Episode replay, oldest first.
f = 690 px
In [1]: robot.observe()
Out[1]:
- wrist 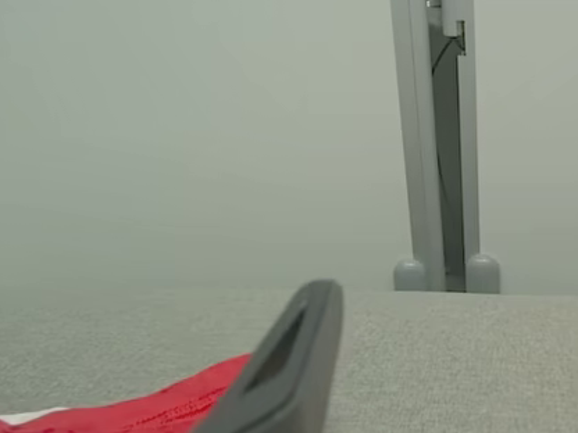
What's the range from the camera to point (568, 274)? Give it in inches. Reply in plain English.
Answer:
It's roughly 29.7 in from the lens.
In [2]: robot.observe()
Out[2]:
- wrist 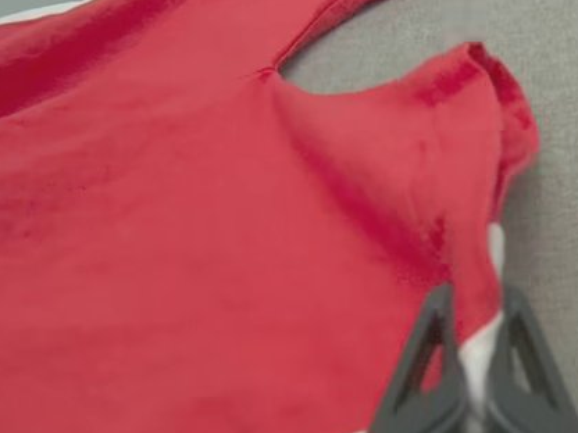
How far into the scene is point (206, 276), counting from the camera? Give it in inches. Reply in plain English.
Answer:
Depth: 7.8 in.
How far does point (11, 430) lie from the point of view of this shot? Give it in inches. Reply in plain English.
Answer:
About 7.0 in.
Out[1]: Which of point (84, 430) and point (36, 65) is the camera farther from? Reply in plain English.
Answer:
Point (36, 65) is further.
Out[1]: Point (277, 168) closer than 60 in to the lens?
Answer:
Yes.
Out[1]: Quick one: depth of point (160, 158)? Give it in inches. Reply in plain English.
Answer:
It's about 34.3 in away.
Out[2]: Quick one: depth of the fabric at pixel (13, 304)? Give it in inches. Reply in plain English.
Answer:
The depth is 8.6 in.
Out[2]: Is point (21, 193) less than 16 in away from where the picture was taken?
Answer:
Yes.
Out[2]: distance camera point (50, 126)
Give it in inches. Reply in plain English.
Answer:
Estimated at 11.6 in.
